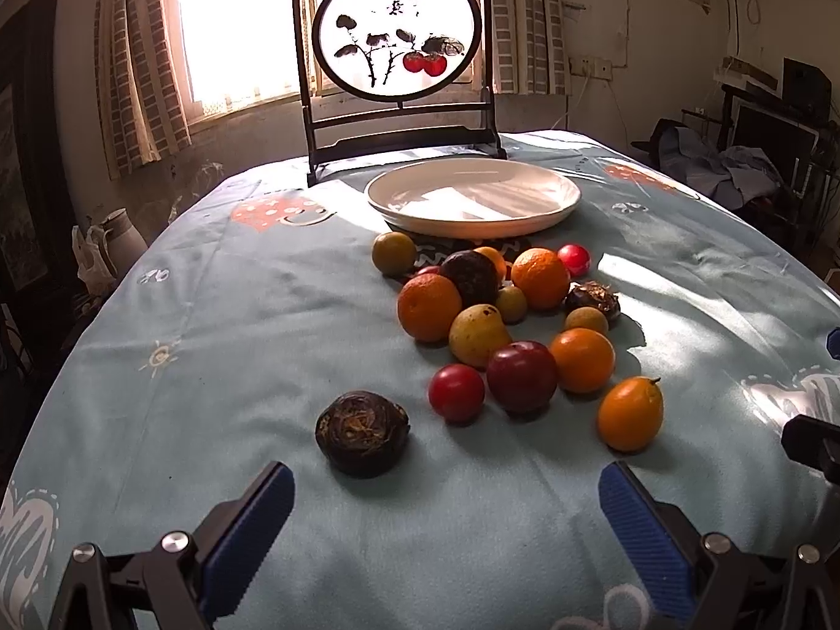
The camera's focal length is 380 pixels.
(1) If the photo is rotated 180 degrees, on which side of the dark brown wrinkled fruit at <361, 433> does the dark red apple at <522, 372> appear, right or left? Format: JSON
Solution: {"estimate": "left"}
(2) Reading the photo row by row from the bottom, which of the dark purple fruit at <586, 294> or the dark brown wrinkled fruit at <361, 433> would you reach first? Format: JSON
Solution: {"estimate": "the dark brown wrinkled fruit"}
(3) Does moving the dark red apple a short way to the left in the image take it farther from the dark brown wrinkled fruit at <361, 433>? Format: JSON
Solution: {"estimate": "no"}
